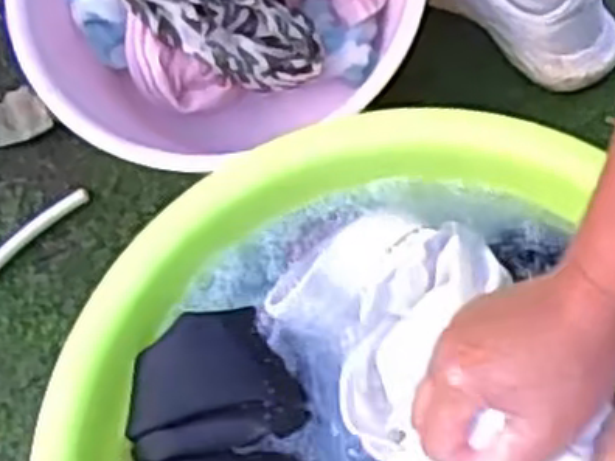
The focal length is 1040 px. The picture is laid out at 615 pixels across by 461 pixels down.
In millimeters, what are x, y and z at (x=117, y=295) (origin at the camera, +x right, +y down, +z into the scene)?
(-127, 45, 734)

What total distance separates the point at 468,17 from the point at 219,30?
221mm

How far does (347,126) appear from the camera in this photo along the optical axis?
28.28 inches

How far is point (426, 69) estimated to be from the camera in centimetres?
93.1

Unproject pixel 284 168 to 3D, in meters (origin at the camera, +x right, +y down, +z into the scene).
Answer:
(-0.013, -0.043, 0.729)

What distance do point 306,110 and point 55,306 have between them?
0.895 ft

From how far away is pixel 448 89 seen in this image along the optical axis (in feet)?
3.05

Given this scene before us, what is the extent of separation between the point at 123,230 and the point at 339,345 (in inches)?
11.23

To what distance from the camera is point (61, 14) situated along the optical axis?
91.9 cm

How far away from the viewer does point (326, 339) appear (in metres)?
0.74

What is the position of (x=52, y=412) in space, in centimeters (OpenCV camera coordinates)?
(-16.6, 12.1, 71.7)

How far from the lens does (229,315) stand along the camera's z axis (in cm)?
74.5

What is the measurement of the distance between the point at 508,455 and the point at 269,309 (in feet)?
0.98

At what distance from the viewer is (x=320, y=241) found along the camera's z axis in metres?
0.76

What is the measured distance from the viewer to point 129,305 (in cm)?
73.5

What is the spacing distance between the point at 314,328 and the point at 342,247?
0.06 meters

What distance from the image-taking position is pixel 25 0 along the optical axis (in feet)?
2.93
